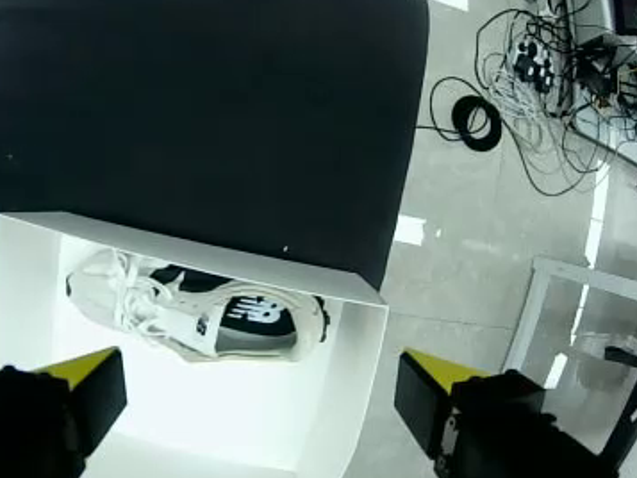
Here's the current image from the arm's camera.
Tell me how far into the scene the spot at (172,49) sits, measured from the camera. In cm, please. Digits only. 39.0
which of the spot at (548,50) and the spot at (225,420) does the camera see from farther away spot at (548,50)
Check: the spot at (173,450) nearer than 20 cm to camera? Answer yes or no. no
How far from the spot at (548,50) is the spot at (225,420) (cm)? Digits only. 165.0
